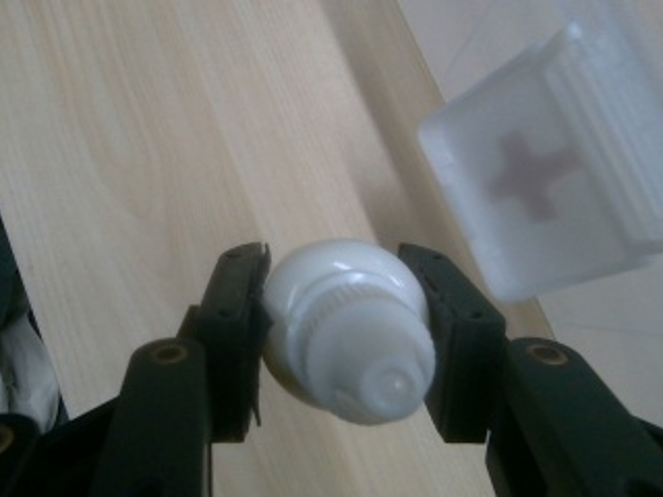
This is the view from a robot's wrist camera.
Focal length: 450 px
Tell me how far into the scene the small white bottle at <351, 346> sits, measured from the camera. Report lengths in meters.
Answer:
0.071 meters
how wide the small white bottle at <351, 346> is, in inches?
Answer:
1.2 inches
